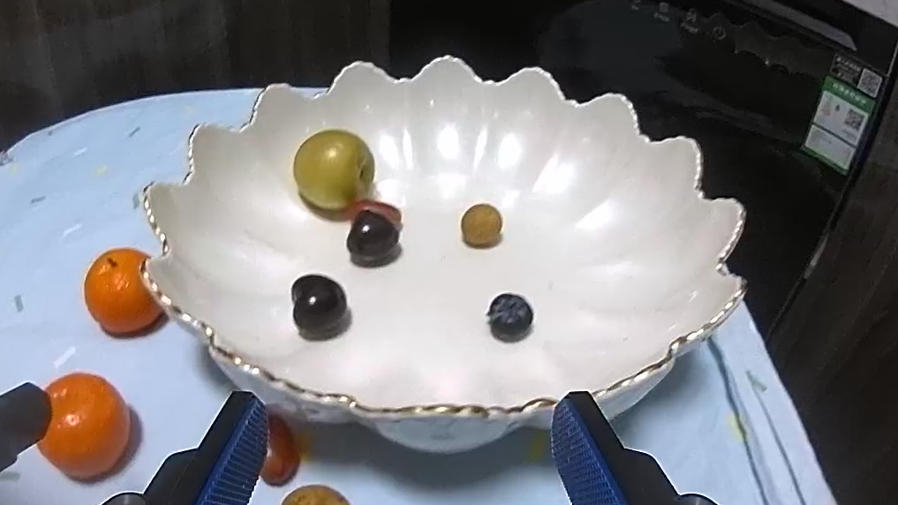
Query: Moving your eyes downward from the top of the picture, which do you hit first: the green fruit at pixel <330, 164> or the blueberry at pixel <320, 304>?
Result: the green fruit
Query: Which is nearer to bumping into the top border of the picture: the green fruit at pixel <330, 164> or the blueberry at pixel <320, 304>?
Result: the green fruit
